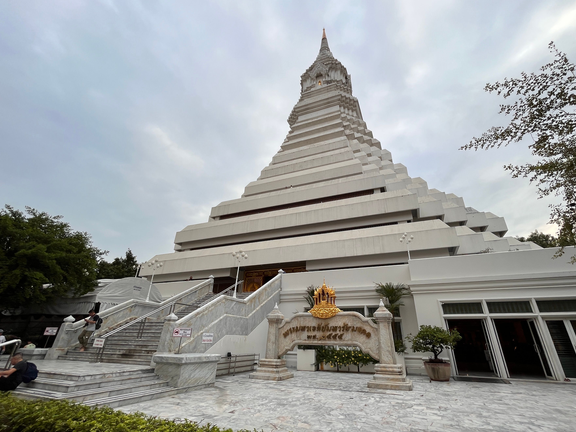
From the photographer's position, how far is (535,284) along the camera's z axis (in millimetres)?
10820

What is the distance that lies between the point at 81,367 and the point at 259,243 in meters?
14.2

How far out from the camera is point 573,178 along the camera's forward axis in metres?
6.56

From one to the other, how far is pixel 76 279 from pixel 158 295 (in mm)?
4560

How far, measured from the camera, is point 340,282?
15.8 m

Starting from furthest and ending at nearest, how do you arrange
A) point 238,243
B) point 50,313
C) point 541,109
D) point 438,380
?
point 238,243 → point 50,313 → point 438,380 → point 541,109

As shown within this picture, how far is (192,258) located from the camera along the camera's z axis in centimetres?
2418

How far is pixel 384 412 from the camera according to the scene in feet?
20.8

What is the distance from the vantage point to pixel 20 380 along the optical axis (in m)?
7.01

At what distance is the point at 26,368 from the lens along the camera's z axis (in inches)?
283

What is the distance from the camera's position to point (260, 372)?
34.7ft

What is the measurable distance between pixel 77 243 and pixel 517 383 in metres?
22.3

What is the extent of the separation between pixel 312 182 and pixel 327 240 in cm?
877

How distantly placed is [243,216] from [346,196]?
31.3 feet

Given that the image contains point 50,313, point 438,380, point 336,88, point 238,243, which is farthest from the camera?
point 336,88

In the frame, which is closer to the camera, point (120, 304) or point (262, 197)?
point (120, 304)

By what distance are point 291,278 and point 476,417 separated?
11.6m

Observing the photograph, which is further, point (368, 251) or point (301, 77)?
point (301, 77)

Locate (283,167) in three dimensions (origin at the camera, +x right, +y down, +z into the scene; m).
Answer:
(-0.37, -5.13, 30.84)

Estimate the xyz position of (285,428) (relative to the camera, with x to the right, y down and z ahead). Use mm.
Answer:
(-16, 3734, 5292)

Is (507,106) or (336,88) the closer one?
(507,106)

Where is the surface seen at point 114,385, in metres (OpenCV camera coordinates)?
(-4.26, 4.18, 7.63)

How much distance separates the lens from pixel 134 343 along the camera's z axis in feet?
38.4
